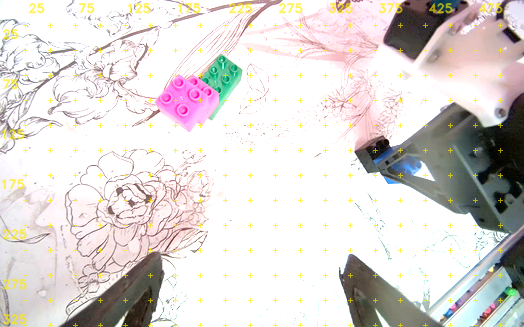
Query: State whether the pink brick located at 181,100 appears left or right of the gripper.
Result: left
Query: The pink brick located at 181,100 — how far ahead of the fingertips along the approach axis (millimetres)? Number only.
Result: 96
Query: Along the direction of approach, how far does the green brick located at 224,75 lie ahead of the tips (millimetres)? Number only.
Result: 158
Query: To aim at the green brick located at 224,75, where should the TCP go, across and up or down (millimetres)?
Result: left by 32, then up by 75
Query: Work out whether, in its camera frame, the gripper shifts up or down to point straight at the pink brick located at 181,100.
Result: up
